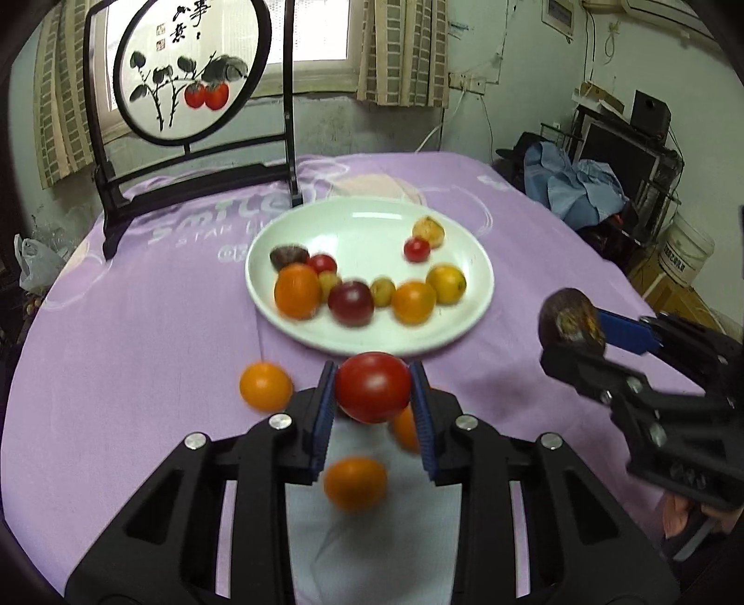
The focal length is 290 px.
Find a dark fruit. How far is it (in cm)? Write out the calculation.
Pixel: (349, 301)
Edge pixels: (347, 281), (354, 327)
Span in pixels = sqrt((354 - 347)^2 + (327 - 281)^2) = 47 px
True span ≈ 3.8 cm
Distance = focal length * true span / span in pixels = 290 * 3.8 / 47 = 23.4 cm
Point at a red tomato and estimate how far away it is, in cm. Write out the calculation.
Pixel: (373, 383)
Edge pixels: (334, 387), (411, 387)
Span in pixels = 411 - 334 = 77 px
True span ≈ 2.9 cm
Distance = focal length * true span / span in pixels = 290 * 2.9 / 77 = 10.9 cm
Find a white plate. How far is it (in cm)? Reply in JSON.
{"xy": [362, 231], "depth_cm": 35.7}
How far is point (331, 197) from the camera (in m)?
0.43
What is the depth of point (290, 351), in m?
0.23
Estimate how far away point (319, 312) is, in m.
0.26
